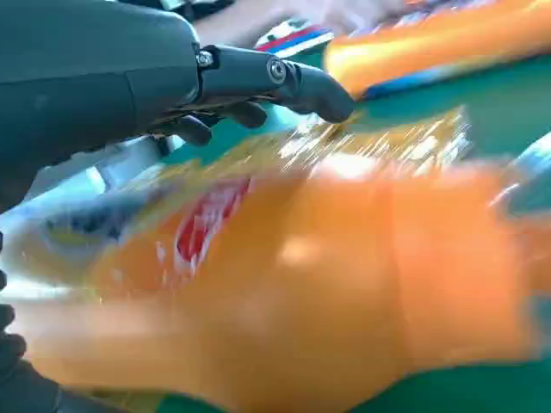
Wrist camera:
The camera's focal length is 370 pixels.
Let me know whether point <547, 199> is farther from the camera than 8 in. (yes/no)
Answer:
no
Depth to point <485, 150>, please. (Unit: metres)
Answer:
0.220
